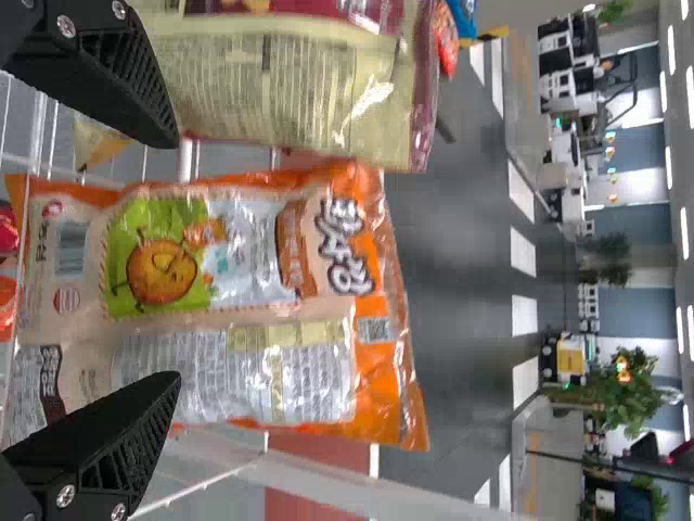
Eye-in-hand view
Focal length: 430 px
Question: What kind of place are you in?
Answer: You are in a large indoor space like a lab or office, with a dark floor with white markings, potted plants and equipment in the background.

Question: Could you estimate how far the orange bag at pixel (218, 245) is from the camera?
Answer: About 22.0 centimetres

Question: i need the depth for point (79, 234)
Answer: About 21.1 centimetres

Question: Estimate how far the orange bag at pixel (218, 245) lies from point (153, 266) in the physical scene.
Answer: About 3.3 centimetres

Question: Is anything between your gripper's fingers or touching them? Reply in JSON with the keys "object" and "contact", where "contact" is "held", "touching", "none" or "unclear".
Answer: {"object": "orange and beige snack bag", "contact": "unclear"}

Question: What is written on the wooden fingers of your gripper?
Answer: Your gripper's fingers are black and ridged rather than wooden, and no writing can be seen on them.

